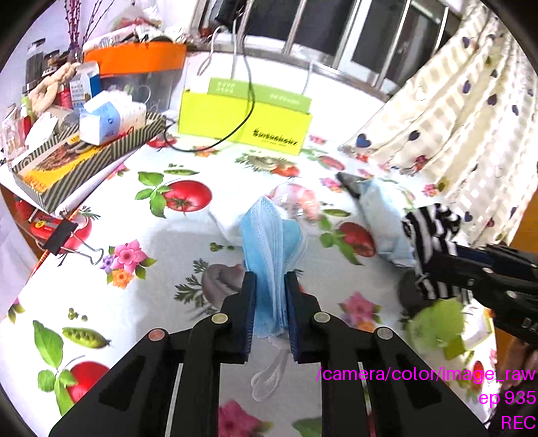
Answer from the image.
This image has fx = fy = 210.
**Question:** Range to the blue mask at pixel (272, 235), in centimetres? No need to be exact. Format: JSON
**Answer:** {"value_cm": 12}

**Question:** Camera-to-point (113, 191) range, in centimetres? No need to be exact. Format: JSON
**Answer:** {"value_cm": 22}

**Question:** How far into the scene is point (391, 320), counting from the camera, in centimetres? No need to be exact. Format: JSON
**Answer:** {"value_cm": 19}

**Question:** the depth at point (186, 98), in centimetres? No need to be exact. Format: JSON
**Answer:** {"value_cm": 33}

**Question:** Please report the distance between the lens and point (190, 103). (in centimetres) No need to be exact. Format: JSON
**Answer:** {"value_cm": 34}

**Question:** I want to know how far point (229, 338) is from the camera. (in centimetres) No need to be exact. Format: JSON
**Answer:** {"value_cm": 7}

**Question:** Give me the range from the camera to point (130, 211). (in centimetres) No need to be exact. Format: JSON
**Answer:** {"value_cm": 21}

